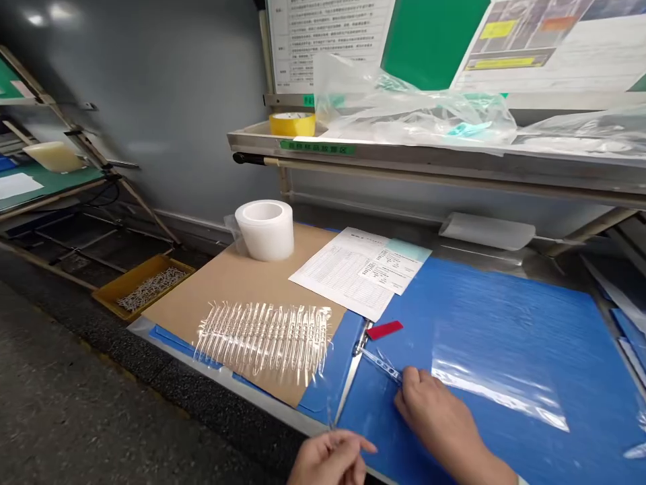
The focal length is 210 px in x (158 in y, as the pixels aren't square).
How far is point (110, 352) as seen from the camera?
3.383ft

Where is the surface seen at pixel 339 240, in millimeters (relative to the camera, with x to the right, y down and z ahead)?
(41, -7, 597)

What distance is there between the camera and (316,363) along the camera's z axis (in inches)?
13.61

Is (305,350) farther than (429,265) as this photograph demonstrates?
No

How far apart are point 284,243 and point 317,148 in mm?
263

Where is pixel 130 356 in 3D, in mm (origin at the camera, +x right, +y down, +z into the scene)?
(-1080, 846, 1020)

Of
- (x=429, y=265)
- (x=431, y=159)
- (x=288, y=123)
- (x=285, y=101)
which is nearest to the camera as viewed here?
(x=431, y=159)

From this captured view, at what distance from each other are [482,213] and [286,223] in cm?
53.4

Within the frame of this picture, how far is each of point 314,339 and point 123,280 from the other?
157.5cm

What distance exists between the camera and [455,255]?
0.622 meters

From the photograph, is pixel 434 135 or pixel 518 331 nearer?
pixel 434 135

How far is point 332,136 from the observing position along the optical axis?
18.23 inches

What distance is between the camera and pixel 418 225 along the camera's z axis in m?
0.699

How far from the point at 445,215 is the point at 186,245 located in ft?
5.574

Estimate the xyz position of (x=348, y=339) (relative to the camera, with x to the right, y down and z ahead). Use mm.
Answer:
(42, 229, 386)

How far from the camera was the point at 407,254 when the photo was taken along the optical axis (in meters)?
0.585

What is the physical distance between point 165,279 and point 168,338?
4.480 feet

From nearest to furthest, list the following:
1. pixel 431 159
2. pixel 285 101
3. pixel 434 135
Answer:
pixel 434 135, pixel 431 159, pixel 285 101

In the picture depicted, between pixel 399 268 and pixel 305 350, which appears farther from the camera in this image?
pixel 399 268

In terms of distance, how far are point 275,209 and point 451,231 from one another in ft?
1.500

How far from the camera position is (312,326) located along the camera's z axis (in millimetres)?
392

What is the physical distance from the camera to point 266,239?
46.4cm

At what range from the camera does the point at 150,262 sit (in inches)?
53.02
